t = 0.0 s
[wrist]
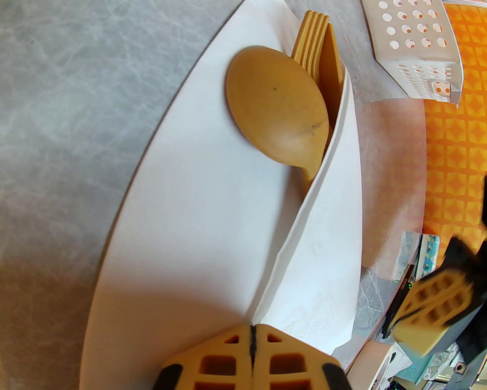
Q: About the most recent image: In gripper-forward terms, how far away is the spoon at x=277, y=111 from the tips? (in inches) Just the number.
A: 0.6
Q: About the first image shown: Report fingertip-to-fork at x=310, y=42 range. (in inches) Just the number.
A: 4.5
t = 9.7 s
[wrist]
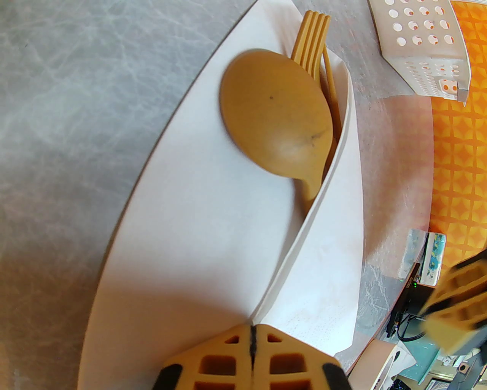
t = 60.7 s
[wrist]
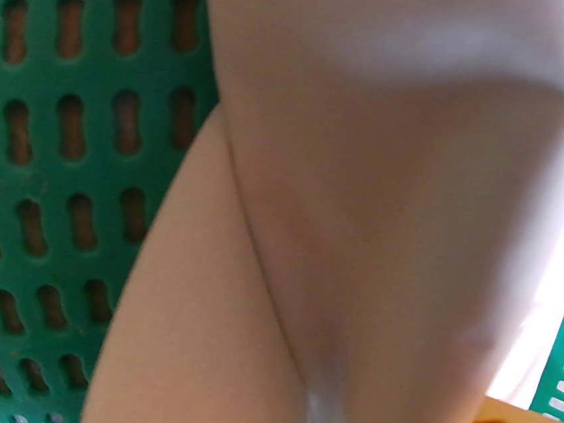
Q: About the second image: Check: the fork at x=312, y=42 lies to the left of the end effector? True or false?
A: false
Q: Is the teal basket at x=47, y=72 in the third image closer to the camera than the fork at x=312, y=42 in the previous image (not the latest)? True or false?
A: true
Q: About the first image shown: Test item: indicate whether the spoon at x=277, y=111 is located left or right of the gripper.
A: right
